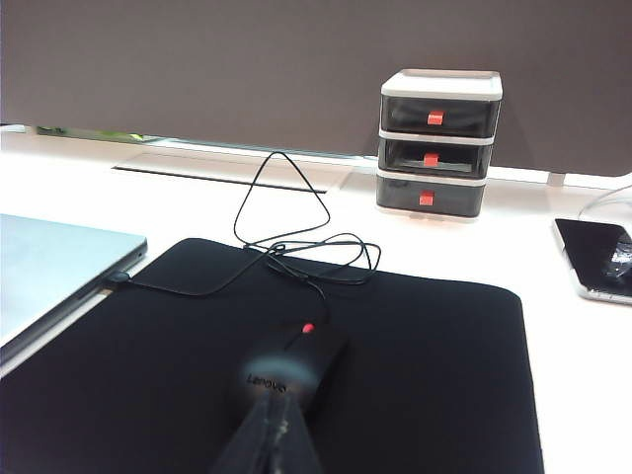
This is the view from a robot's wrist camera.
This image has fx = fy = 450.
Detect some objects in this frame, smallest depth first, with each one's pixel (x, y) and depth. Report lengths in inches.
black computer mouse: [298, 359]; 11.6 in
black mouse pad: [432, 376]; 12.4 in
silver laptop: [47, 269]; 16.5 in
black smartphone: [598, 255]; 17.8 in
small drawer organizer: [437, 127]; 20.1 in

